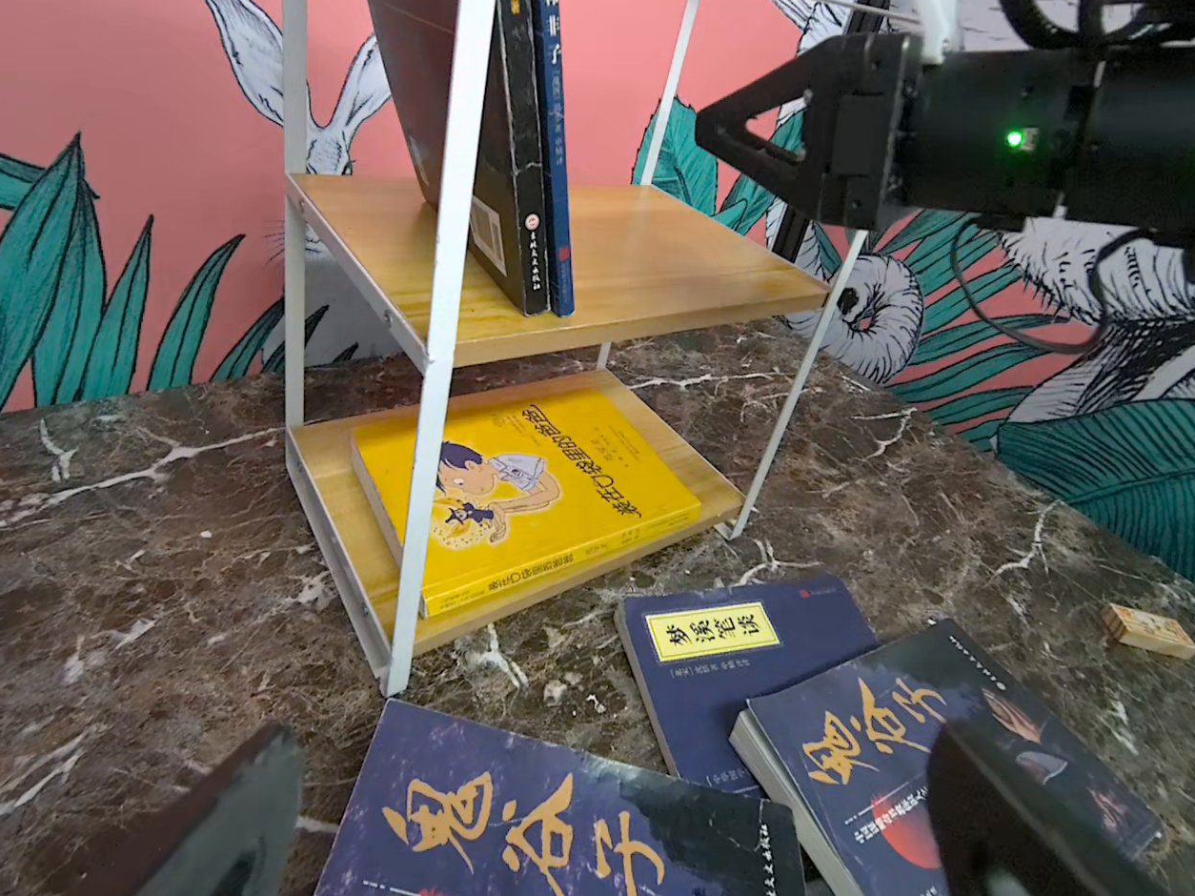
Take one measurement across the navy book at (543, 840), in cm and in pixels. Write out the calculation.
Physical size ≈ 21.1 cm
Endpoints: (336, 840), (795, 840)
Apparent size = 795 - 336 = 459 px
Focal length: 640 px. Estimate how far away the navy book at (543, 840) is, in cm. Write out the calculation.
Distance = focal length × physical size / apparent size = 640 × 21.1 / 459 = 29.4 cm
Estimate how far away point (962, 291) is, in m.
0.81
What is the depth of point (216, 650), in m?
0.36
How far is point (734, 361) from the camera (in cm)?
80.2
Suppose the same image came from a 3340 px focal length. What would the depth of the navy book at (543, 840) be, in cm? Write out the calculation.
Distance = focal length × physical size / apparent size = 3340 × 21.1 / 459 = 153.5 cm
